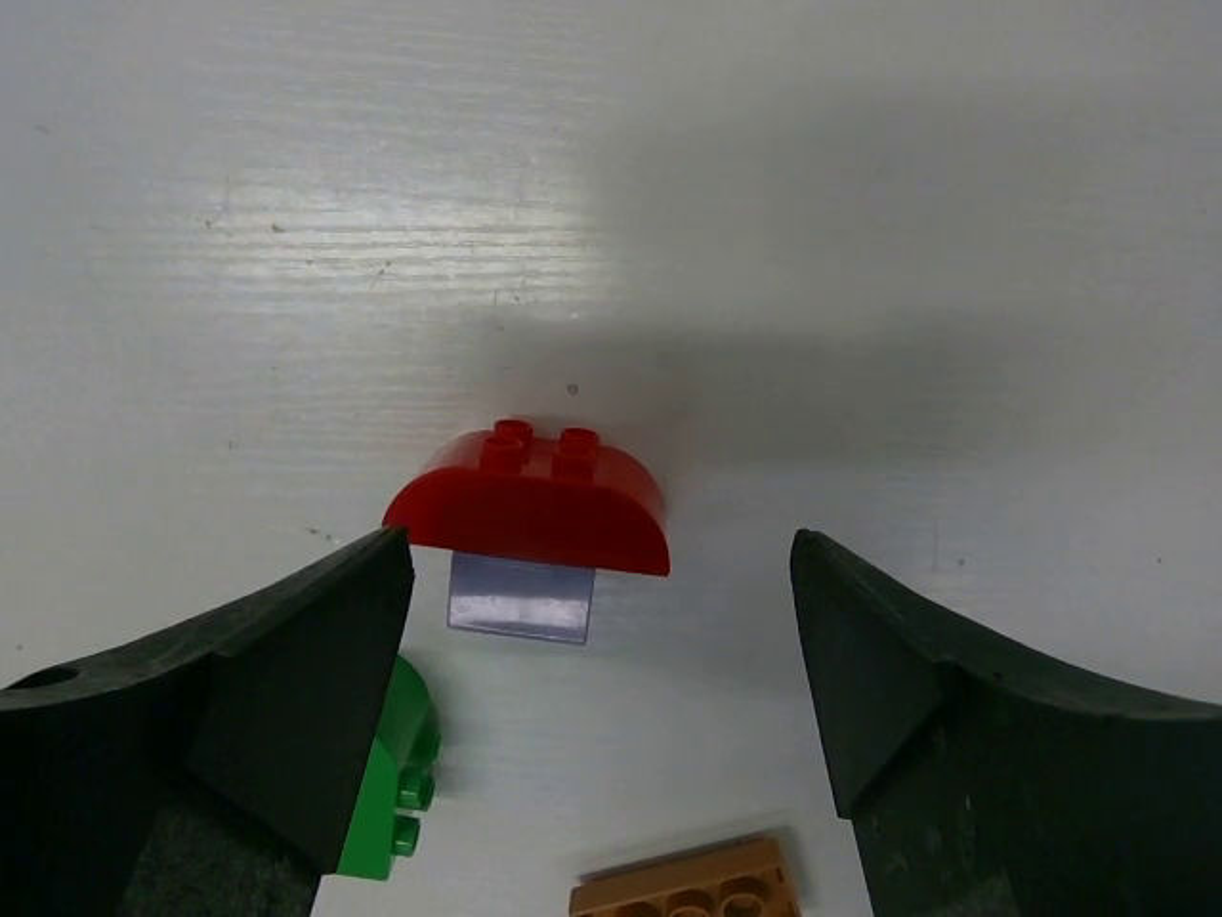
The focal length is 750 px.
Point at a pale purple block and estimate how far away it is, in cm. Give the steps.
Location: (522, 597)
Endpoints: (449, 590), (589, 607)
Size in pixels = sqrt((589 - 449)^2 + (607 - 590)^2) = 141 px
Physical size: about 3.1 cm
Depth = focal length * physical size / size in pixels = 750 * 3.1 / 141 = 16.5 cm
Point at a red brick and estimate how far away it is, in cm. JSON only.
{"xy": [529, 501], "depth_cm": 15.8}
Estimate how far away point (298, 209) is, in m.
0.172
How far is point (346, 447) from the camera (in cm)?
18.8
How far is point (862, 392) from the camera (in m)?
0.182
